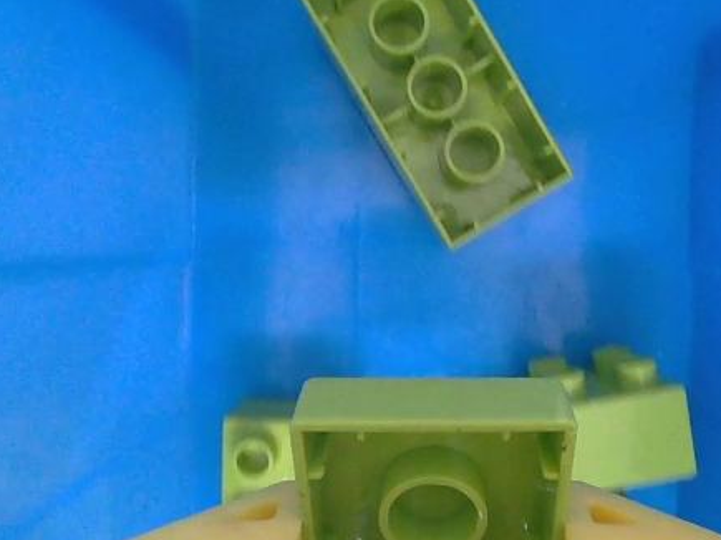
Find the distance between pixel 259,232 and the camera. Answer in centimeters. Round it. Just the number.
16
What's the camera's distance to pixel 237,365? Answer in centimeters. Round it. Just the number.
16
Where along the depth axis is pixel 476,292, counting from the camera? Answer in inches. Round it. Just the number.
6
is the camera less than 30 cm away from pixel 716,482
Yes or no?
yes
